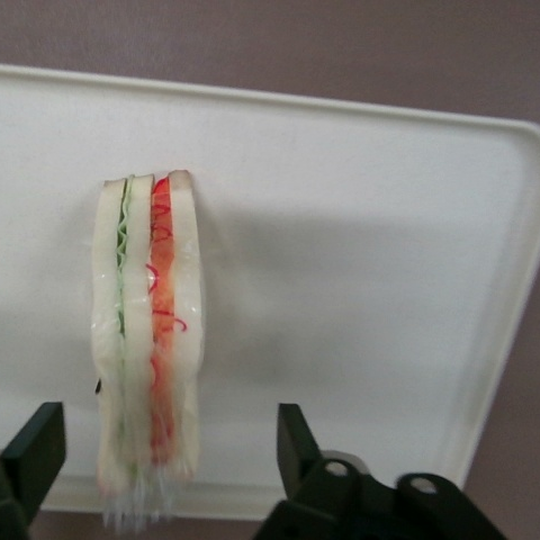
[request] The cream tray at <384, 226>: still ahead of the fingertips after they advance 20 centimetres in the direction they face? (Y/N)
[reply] N
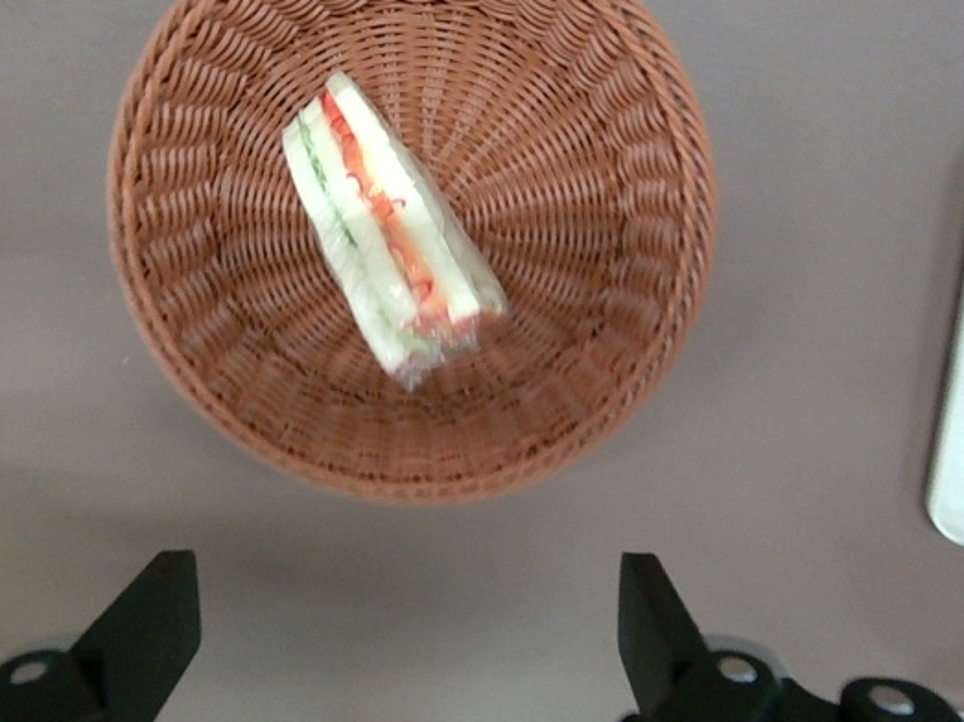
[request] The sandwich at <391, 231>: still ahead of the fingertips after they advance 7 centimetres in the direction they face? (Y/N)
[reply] Y
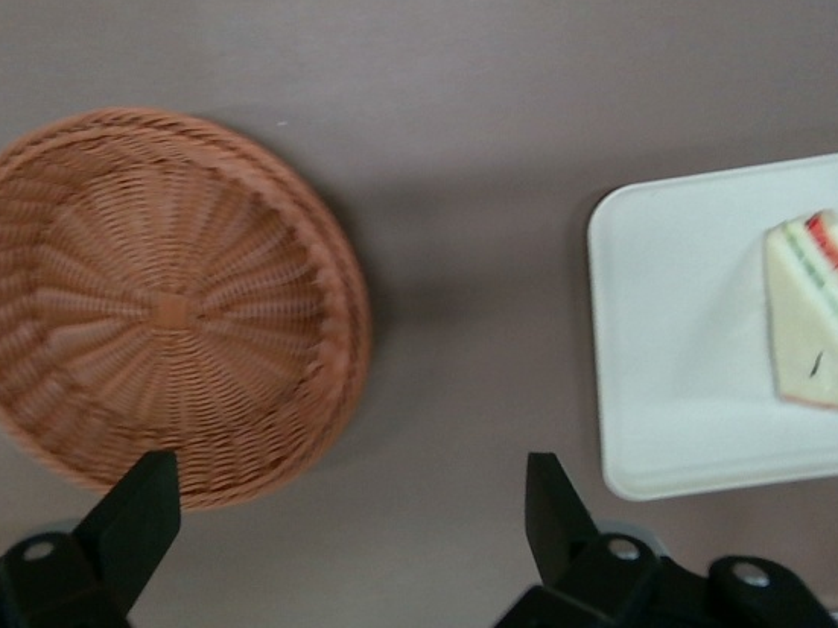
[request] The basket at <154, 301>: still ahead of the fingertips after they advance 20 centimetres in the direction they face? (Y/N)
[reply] Y
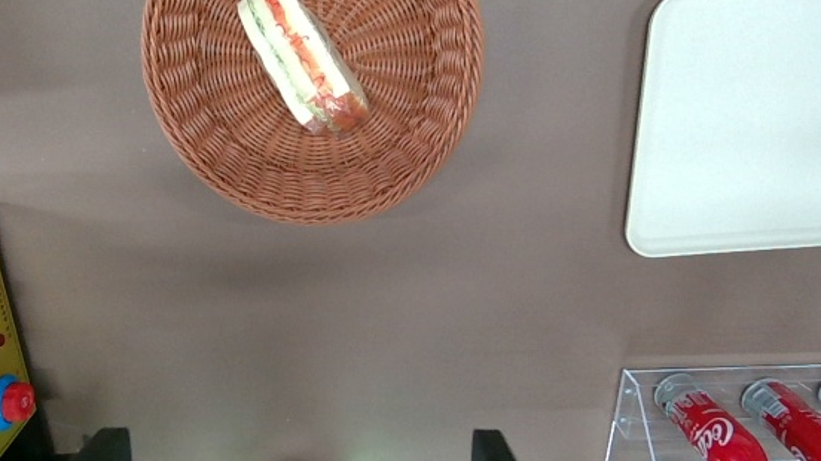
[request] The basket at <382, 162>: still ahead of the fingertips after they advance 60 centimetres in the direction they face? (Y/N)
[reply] N
